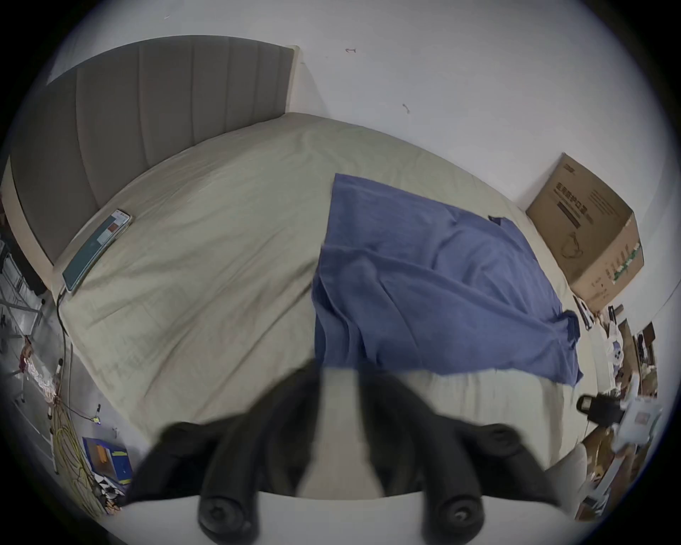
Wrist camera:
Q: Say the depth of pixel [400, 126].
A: 793 millimetres
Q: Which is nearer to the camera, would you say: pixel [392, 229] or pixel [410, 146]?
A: pixel [392, 229]
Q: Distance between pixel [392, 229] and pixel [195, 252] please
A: 282 millimetres
